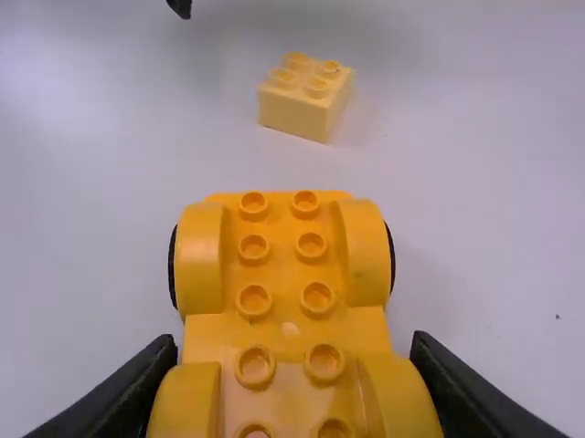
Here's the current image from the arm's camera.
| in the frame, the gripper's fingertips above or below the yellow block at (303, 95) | below |
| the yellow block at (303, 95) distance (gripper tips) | 10.8 centimetres |
